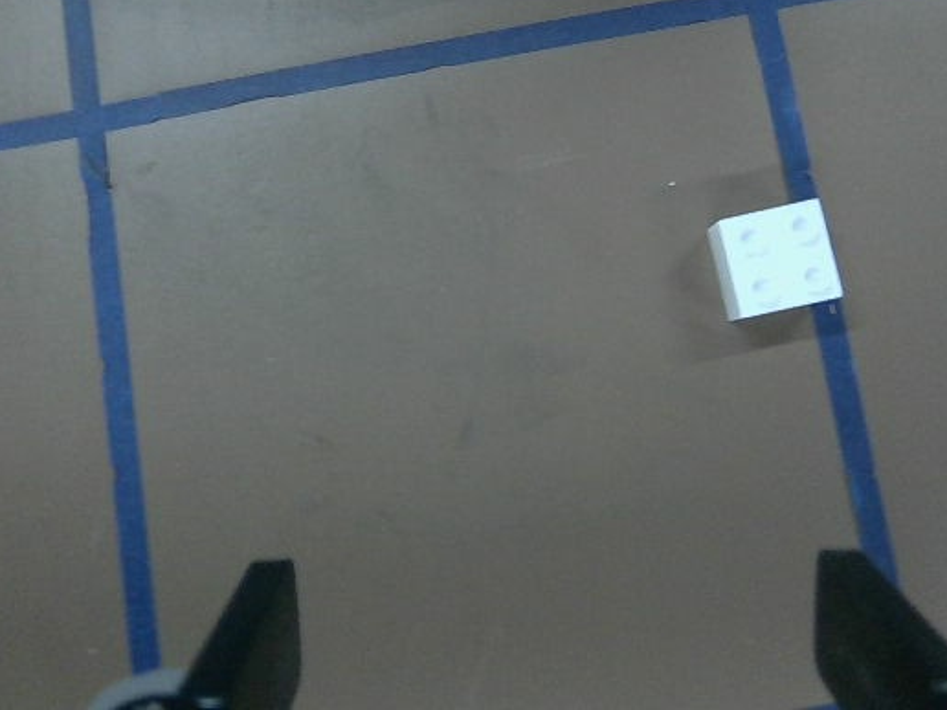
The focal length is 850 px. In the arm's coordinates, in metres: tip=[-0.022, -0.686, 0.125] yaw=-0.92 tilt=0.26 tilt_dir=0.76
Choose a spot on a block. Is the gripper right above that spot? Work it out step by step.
Block: at (771, 252)
Spot straight below the gripper: (538, 508)
Gap right in the picture ≈ 0.075 m
Gap up in the picture ≈ 0.080 m
Picture right, in the arm's axes = (cos(yaw), sin(yaw)) = (cos(-0.92), sin(-0.92)) = (0.606, -0.796)
Picture up, in the arm's axes = (-sin(yaw), cos(yaw)) = (0.796, 0.606)
Move = gap right × picture right + gap up × picture up = 0.075 × (0.606, -0.796) + 0.080 × (0.796, 0.606) = (0.109, -0.011) m
New position = tip + move = (-0.022, -0.686) + (0.109, -0.011) = (0.087, -0.697) m
Distance to move = √(0.109² + (-0.011)²) = 0.110 m
Lined up (within 0.02 m)? 0.110 ≥ 0.02, so no
